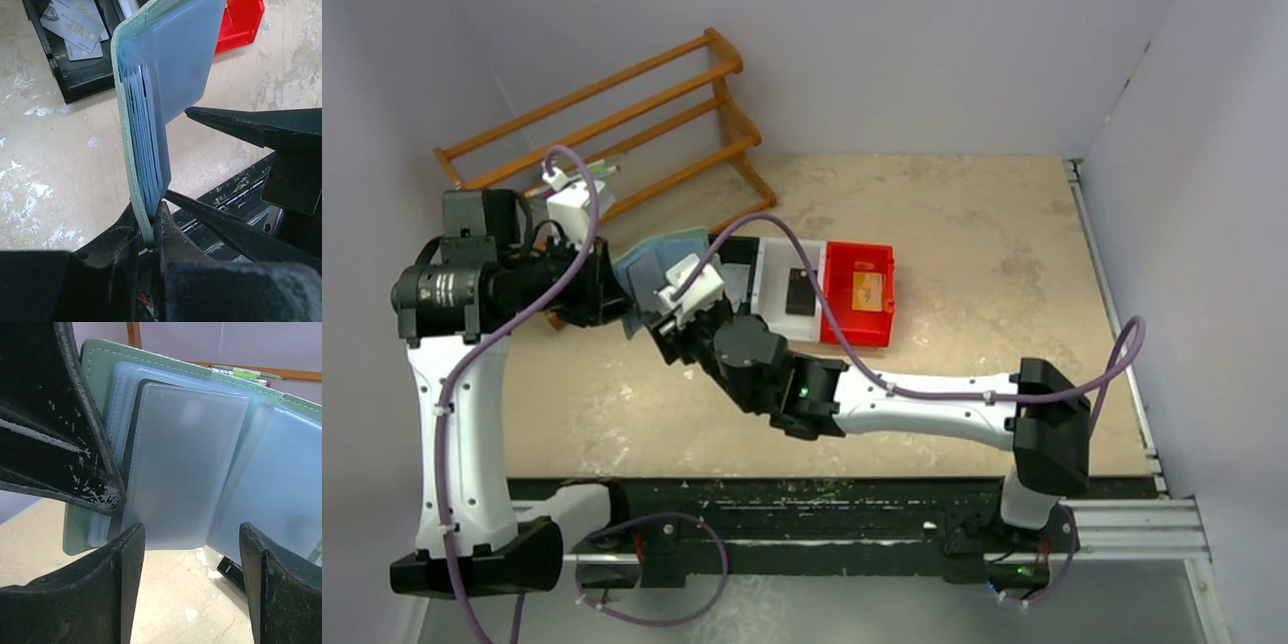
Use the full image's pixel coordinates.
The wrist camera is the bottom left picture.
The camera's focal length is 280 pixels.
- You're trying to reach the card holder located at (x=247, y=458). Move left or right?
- Right
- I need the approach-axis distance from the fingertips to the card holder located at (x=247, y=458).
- 2.6 cm
